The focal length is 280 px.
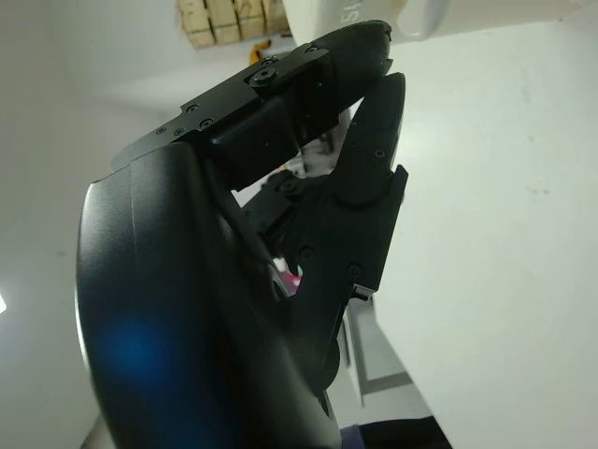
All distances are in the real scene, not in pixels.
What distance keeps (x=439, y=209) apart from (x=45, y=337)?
2.689 meters

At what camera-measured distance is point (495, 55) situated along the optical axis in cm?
21.2

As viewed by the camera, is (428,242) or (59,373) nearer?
(428,242)

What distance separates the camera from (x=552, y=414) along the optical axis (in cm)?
23.9

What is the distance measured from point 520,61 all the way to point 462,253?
204 mm

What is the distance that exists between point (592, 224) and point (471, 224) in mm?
120

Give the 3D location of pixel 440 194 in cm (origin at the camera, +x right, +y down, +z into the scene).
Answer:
(18.0, -2.8, 33.6)

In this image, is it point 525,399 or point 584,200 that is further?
point 525,399

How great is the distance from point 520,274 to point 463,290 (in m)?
0.106

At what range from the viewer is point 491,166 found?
24.6 cm

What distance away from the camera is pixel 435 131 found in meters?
0.312

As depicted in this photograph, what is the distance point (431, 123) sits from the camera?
0.316m

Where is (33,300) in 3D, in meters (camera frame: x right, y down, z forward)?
(-1.813, 0.584, 1.911)

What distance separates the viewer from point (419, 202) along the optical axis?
39.4cm

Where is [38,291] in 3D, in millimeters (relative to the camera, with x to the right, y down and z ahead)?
(-1800, 526, 1944)

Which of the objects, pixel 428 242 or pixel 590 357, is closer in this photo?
pixel 590 357

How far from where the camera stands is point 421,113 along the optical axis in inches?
12.94

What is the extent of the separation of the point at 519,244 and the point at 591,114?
0.386 feet

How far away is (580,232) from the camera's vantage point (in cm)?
18.2

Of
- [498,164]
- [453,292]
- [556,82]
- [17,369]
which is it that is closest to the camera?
[556,82]

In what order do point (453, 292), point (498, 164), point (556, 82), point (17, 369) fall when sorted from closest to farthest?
point (556, 82) → point (498, 164) → point (453, 292) → point (17, 369)

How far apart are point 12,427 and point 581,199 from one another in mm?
2969

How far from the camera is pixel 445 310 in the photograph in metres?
0.401
